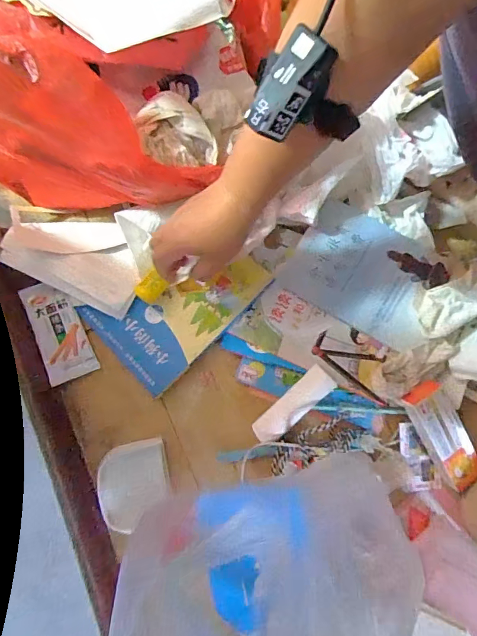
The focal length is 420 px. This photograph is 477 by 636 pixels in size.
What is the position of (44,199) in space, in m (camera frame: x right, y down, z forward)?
(-0.259, -0.159, 0.558)

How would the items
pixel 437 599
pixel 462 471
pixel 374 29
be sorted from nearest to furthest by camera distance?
pixel 374 29 → pixel 437 599 → pixel 462 471

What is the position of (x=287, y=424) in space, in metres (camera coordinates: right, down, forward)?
(0.062, 0.133, 0.521)

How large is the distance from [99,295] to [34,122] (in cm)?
21.2

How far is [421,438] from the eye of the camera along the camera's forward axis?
541 millimetres

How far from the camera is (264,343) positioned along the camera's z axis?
1.797 ft

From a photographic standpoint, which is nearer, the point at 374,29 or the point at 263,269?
the point at 374,29

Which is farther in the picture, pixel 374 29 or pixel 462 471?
pixel 462 471

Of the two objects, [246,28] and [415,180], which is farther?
[415,180]

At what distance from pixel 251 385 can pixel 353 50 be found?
0.39 metres

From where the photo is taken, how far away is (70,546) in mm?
443

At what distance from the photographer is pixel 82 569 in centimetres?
42.9

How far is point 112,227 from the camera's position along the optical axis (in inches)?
23.28

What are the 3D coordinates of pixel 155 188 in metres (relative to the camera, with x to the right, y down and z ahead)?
(-0.093, -0.145, 0.465)

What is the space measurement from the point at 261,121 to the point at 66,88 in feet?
0.71

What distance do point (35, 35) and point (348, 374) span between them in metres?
0.49

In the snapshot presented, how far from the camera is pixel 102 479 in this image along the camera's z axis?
1.655 ft

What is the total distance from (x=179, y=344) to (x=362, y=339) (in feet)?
0.79

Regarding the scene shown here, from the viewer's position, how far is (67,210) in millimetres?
593

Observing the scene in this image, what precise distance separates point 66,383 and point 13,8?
410 millimetres

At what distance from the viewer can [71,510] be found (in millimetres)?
472

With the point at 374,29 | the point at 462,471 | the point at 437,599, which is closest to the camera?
the point at 374,29

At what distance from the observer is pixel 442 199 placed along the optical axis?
0.56 meters
